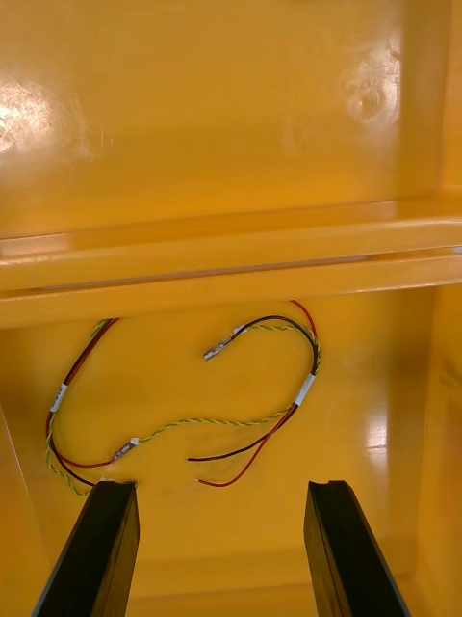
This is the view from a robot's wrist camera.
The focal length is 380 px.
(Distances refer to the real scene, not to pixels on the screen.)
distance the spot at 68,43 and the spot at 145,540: 34.3 centimetres
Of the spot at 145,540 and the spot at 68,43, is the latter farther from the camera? no
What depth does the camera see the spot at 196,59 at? 20.7 centimetres
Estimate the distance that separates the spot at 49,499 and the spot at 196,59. 31.7 centimetres
